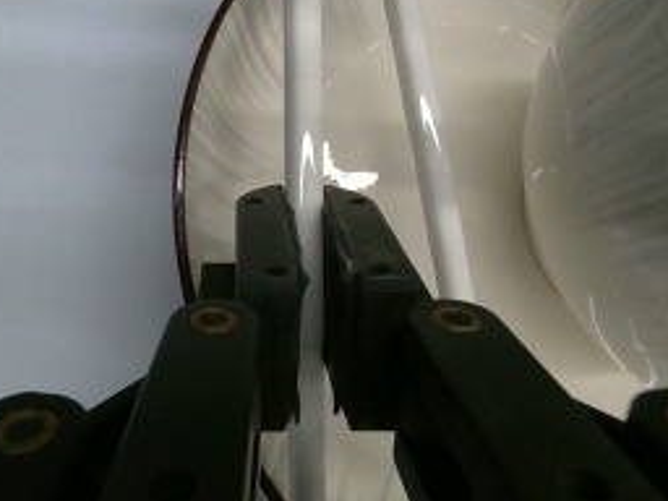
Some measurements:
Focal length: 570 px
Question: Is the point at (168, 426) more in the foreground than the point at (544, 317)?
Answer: Yes

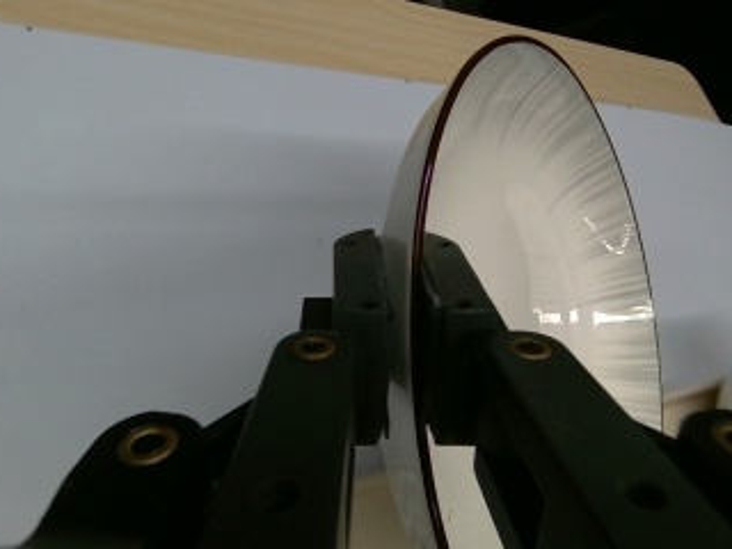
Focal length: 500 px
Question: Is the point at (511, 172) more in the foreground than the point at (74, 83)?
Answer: Yes

